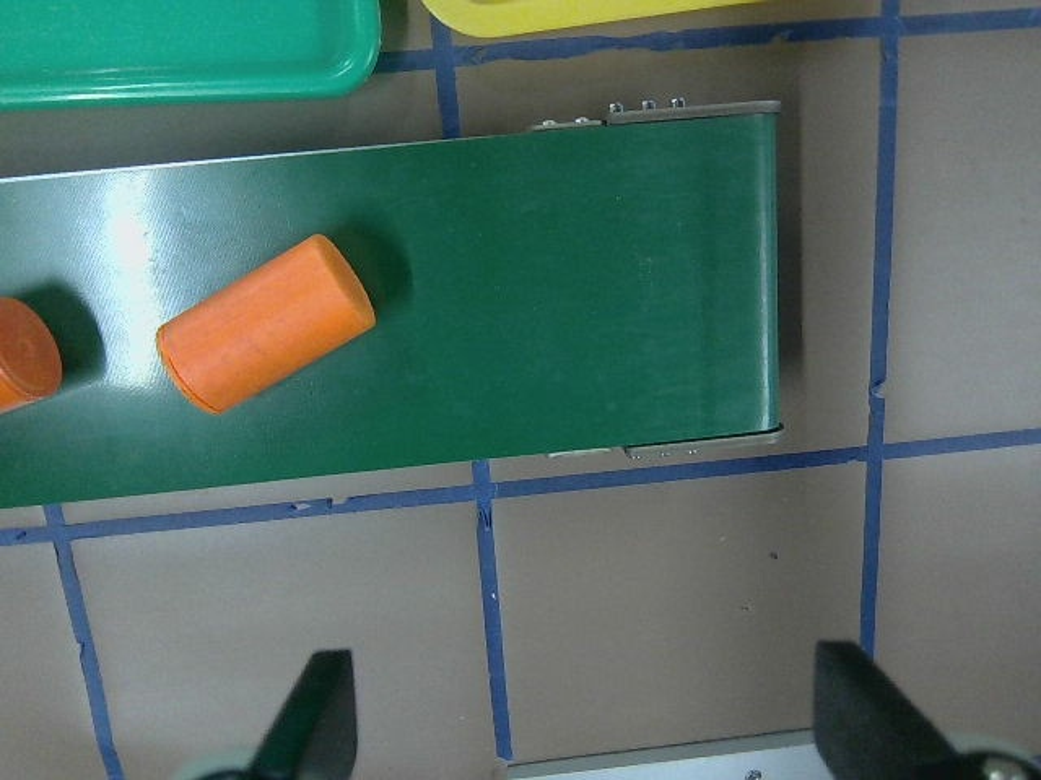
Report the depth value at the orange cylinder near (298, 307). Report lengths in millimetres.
323 millimetres.

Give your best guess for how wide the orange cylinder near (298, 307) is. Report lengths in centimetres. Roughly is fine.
Looks like 5 centimetres.

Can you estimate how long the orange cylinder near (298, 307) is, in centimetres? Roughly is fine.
Roughly 9 centimetres at its longest.

